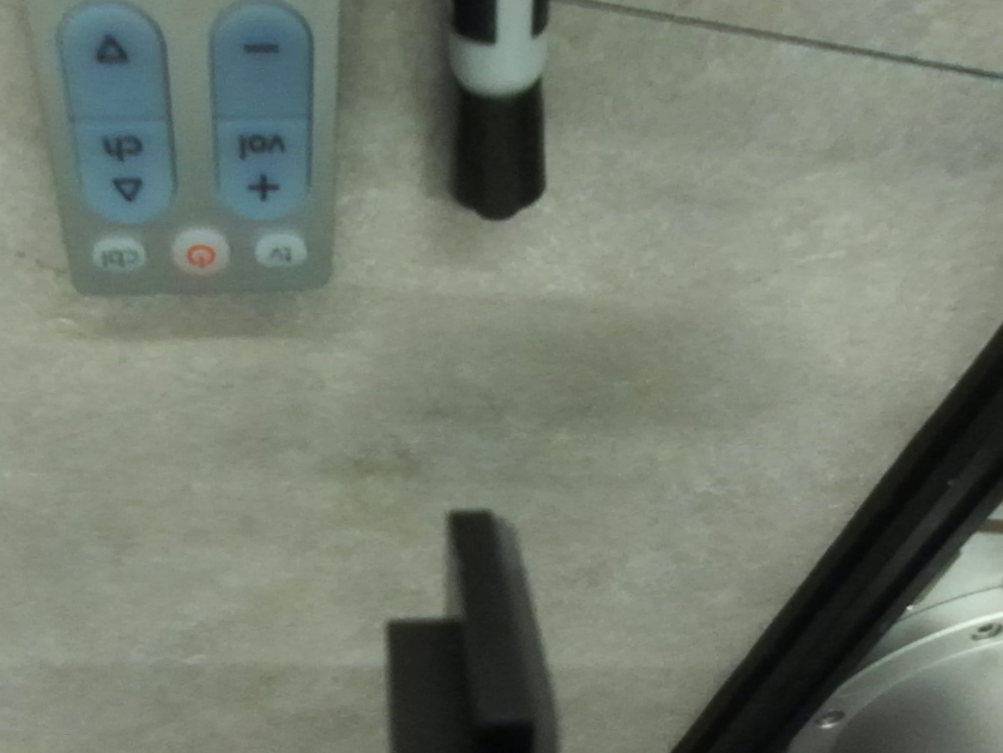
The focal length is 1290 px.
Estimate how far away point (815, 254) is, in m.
0.273
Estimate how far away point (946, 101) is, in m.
0.247
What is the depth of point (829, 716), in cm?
41.5
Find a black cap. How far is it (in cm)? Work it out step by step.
Location: (499, 121)
Opposite edges: (496, 97), (498, 218)
Span in pixels = √((498 - 496)² + (218 - 97)²) = 121 px
True span ≈ 2.2 cm
Depth = focal length · true span / span in pixels = 1290 · 2.2 / 121 = 23.5 cm
